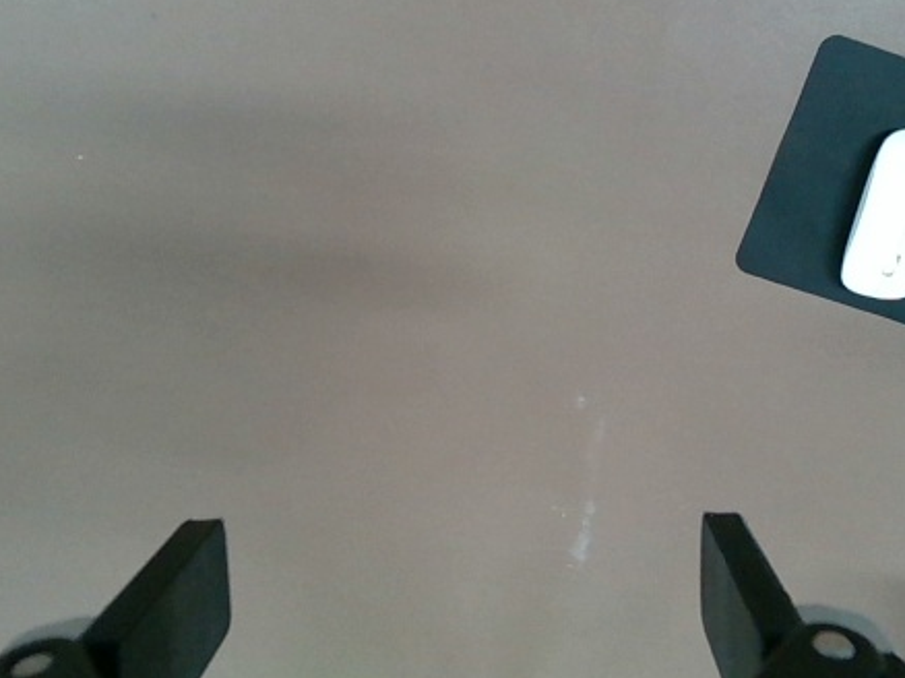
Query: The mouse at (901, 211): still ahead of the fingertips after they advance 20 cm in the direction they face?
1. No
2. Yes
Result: 2. Yes
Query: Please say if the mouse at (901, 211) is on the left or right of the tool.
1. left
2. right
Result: 2. right
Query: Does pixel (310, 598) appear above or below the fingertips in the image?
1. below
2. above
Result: 1. below
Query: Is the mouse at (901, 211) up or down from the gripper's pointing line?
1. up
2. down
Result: 1. up
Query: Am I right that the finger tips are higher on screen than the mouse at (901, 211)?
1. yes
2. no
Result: 2. no
